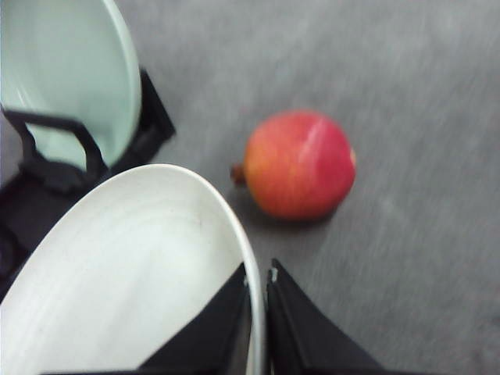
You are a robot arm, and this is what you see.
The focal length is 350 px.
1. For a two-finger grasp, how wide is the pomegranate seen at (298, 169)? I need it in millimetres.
Roughly 78 millimetres.
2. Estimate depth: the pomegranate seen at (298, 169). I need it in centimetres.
Somewhere near 22.3 centimetres.
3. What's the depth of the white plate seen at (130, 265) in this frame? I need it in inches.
7.2 inches or so.
